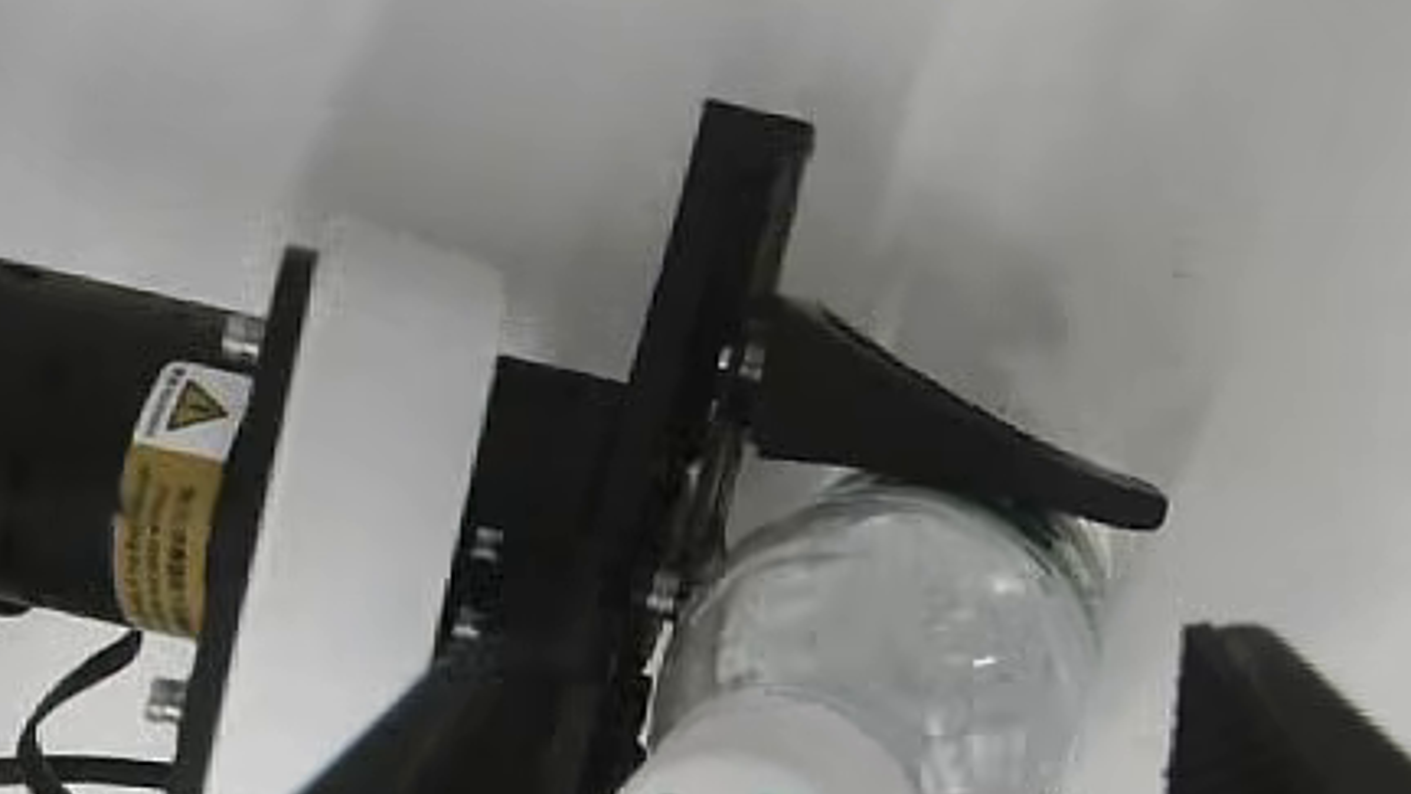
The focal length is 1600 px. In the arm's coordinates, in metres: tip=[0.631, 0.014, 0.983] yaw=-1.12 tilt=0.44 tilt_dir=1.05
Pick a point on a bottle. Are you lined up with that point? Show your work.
Bottle: at (919, 638)
Going straight down, the gripper lands at: (1051, 528)
Gap right in the image ≈ -0.013 m
Gap up in the image ≈ -0.010 m
Image right, in the arm's axes = (cos(yaw), sin(yaw)) = (cos(-1.12), sin(-1.12)) = (0.436, -0.900)
Image up, in the arm's axes = (-sin(yaw), cos(yaw)) = (0.900, 0.436)
Move = gap right × image right + gap up × image up = -0.013 × (0.436, -0.900) + (-0.010) × (0.900, 0.436) = (-0.015, 0.007) m
New position = tip + move = (0.631, 0.014) + (-0.015, 0.007) = (0.616, 0.021) m
Length of the move = √((-0.015)² + 0.007²) = 0.017 m
Lined up (within 0.02 m)? 0.017 < 0.02, so yes
